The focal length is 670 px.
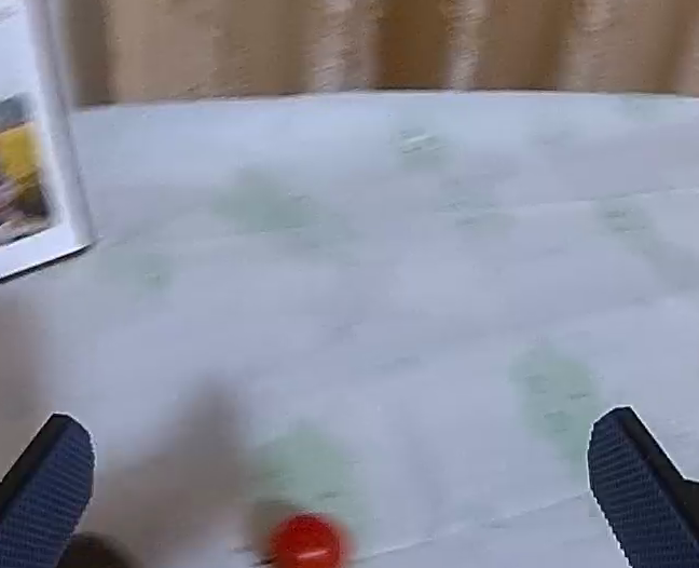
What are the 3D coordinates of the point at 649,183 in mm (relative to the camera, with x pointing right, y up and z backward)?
(212, 68, -431)

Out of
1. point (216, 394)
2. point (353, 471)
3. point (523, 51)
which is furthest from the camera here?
point (523, 51)

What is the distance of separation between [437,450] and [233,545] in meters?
0.09

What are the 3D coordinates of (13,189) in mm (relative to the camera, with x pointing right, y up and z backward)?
(-166, 44, -295)

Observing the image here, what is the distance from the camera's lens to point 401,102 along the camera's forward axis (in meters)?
0.43

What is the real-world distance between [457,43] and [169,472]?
0.51 m

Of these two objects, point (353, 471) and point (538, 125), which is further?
point (538, 125)

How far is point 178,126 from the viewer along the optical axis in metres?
0.39

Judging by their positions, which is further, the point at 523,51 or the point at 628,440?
the point at 523,51

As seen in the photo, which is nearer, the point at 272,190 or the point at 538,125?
the point at 272,190

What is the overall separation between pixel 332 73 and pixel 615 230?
1.036 feet

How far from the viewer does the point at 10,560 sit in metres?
0.08

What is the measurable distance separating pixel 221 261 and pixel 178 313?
0.137ft

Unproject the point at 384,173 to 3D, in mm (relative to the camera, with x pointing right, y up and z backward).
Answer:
(22, 68, -404)

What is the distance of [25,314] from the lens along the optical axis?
0.29 metres

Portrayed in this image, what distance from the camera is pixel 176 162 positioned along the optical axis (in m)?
0.39

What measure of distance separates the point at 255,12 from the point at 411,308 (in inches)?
15.48

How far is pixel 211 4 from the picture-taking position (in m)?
0.59

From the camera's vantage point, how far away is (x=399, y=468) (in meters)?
0.26

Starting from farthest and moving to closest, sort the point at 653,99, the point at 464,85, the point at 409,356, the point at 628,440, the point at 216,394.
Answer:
the point at 464,85
the point at 653,99
the point at 409,356
the point at 216,394
the point at 628,440

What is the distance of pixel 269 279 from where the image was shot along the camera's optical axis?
1.080 feet

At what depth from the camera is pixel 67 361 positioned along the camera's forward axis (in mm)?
277

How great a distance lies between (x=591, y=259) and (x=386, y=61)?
0.43 metres
